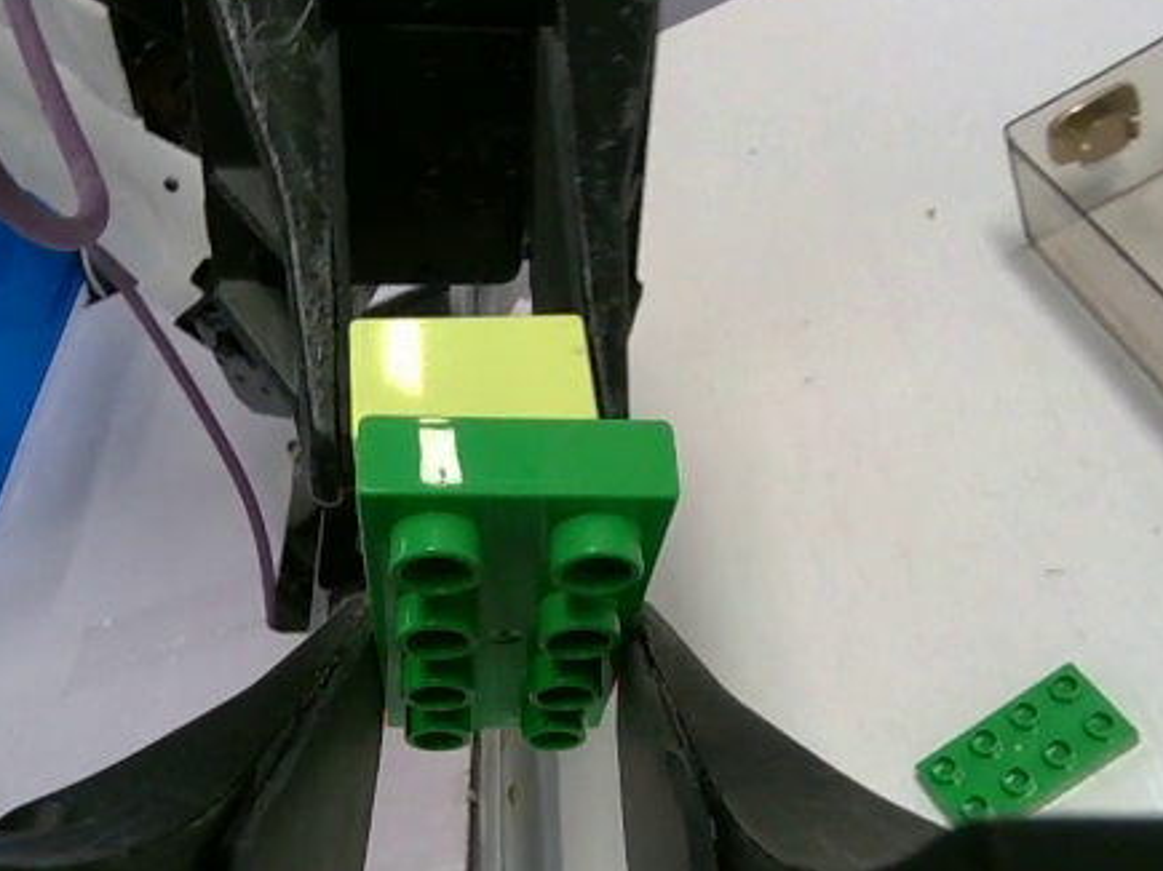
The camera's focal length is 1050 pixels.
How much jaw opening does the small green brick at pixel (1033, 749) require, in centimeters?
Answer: Around 3.2 centimeters
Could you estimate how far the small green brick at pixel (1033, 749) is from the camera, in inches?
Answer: Around 13.6 inches
